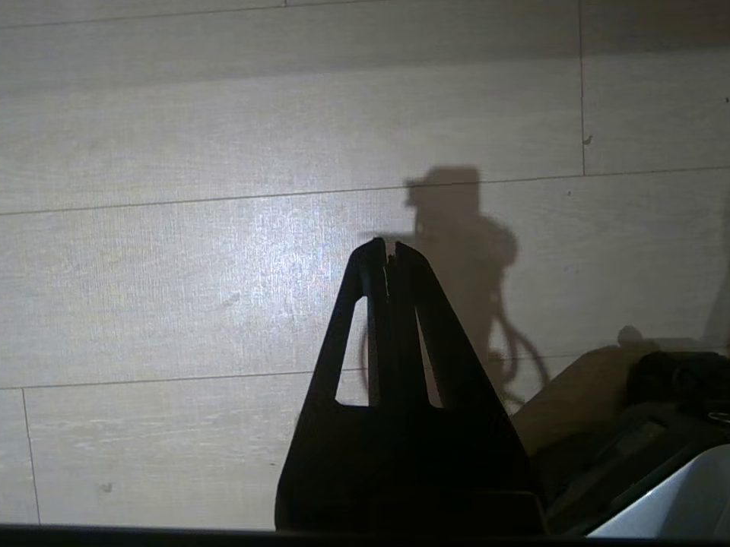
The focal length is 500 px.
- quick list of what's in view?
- A black two-fingered gripper, a light plank floor, some shadows, and dark and silvery items in the bottom right corner.
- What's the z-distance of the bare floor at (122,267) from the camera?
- Approx. 543 mm.
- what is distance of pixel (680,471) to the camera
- Approx. 316 mm.
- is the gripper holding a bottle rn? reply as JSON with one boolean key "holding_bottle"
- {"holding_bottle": false}
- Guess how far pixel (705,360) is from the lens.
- Approx. 486 mm.
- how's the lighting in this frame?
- dim and uneven, with a bright glare patch
